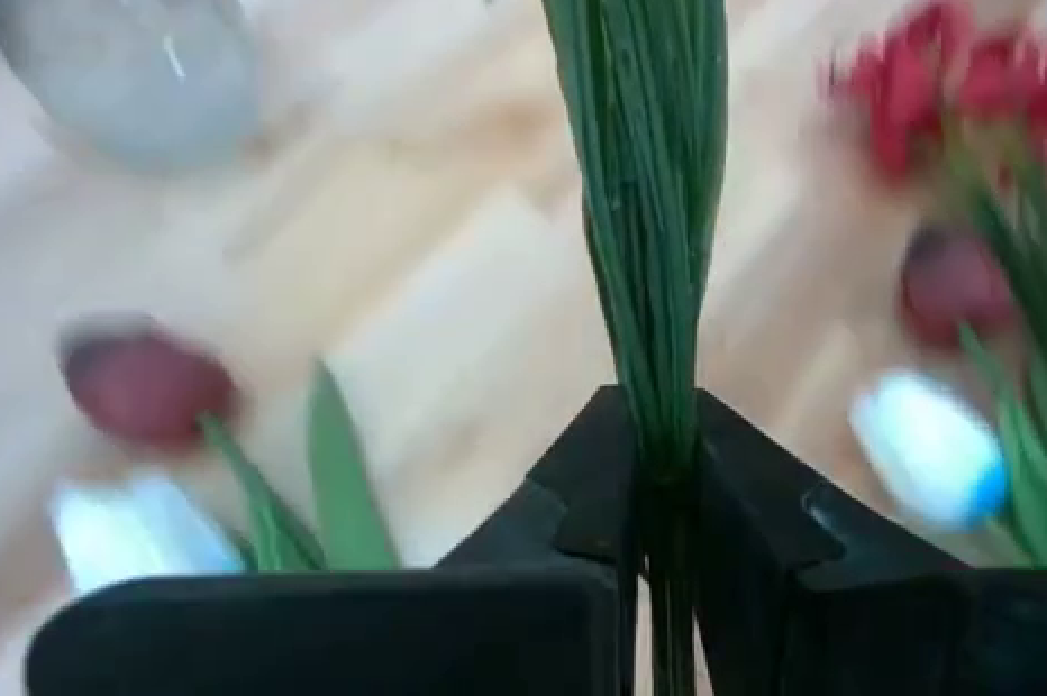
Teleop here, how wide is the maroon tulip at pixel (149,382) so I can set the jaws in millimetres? About 31mm, judging by the image.
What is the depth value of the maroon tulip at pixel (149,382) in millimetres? About 201mm from the camera.
